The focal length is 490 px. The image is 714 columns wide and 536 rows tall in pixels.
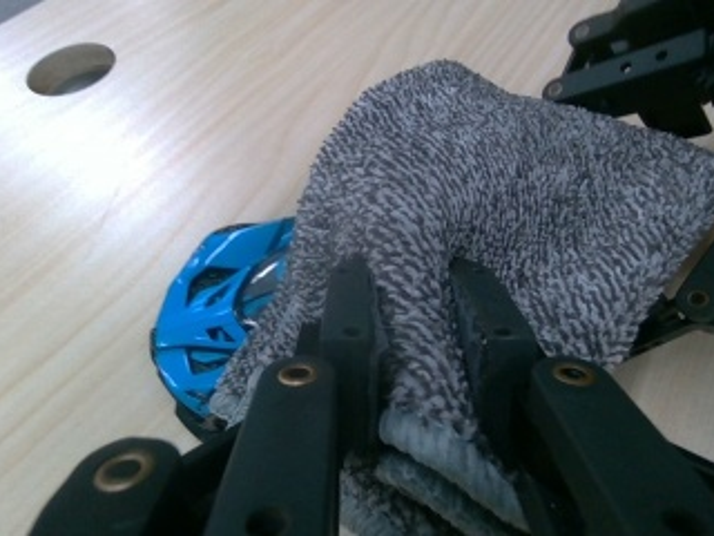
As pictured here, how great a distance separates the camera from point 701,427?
14.9 cm

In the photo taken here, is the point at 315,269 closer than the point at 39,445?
Yes

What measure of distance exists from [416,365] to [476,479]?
0.019 metres

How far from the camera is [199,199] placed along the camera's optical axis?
8.45 inches

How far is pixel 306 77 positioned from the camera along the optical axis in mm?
258

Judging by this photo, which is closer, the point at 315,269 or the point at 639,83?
the point at 315,269

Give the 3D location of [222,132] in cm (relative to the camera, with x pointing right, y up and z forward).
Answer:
(-6.6, 6.6, 23.8)

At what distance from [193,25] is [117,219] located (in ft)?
0.490

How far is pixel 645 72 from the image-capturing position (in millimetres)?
147

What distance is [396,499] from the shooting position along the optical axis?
0.086 m

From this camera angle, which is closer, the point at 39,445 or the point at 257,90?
the point at 39,445

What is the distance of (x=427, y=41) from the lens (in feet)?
0.884

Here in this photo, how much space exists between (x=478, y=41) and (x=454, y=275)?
0.725 ft

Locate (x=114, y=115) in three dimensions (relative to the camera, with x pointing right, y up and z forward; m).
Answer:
(-0.125, 0.079, 0.250)

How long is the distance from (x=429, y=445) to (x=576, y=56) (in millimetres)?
154

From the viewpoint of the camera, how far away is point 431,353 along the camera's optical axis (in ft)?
0.269

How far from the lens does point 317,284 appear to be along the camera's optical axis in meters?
0.111

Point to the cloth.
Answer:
(512, 177)
